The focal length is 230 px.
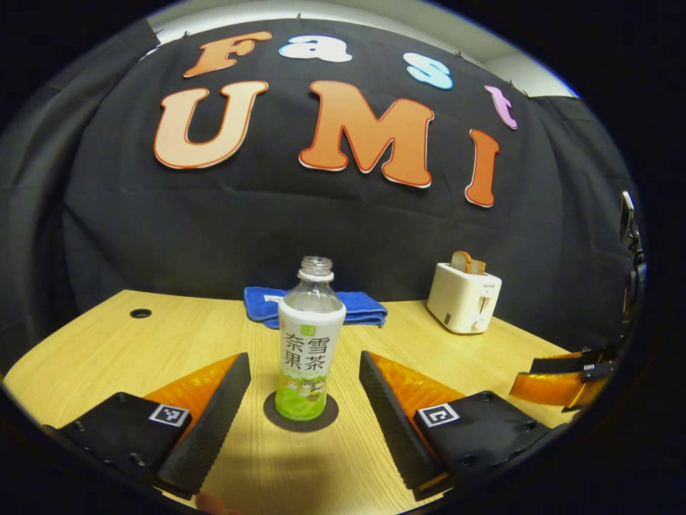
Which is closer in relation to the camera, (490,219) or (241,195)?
(241,195)

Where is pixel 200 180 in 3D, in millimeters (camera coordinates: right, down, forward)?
(-349, -227, 463)

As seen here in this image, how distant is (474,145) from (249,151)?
752 millimetres

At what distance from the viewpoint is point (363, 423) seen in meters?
0.213

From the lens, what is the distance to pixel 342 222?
1.967 feet

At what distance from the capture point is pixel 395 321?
1.869 feet

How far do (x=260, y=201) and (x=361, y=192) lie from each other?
10.50 inches

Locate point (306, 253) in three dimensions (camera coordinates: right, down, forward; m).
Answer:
(-0.097, -0.012, 0.596)

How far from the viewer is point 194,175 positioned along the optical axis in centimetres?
45.4

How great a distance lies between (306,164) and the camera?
530mm

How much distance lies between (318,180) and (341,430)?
582mm

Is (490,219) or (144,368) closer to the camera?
(144,368)

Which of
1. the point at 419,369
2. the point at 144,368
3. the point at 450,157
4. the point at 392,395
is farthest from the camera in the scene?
the point at 450,157

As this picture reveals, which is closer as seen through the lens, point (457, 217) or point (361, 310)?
point (361, 310)

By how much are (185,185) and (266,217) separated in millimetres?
243

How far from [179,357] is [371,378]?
0.329m

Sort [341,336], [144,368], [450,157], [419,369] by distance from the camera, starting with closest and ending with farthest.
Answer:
[144,368] < [419,369] < [341,336] < [450,157]

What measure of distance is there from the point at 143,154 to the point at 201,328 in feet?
1.832

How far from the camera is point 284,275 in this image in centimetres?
59.1

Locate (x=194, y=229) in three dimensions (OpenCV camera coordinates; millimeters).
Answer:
(-375, -86, 487)

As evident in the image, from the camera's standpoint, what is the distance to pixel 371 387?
0.117 m

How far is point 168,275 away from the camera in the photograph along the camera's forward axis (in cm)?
48.9

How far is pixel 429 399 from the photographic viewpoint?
0.288ft
